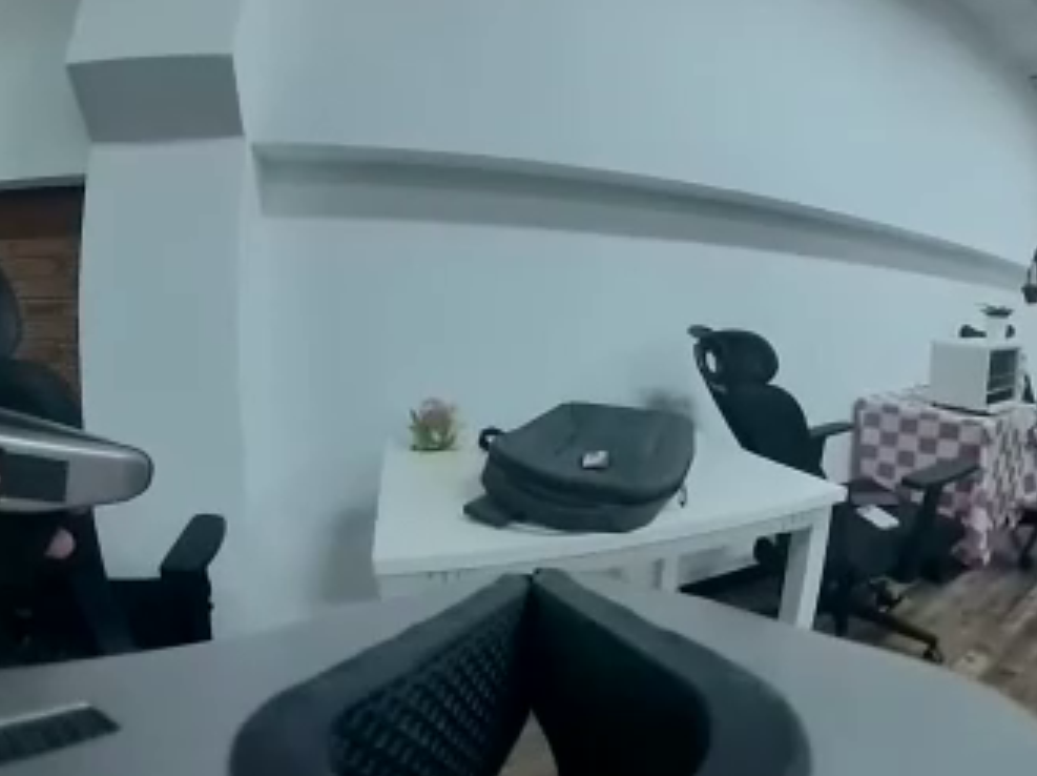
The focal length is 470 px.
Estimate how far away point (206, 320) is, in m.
0.939
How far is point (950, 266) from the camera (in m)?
2.119
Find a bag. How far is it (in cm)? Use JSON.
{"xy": [590, 452], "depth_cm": 85.0}
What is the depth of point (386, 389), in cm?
124.9
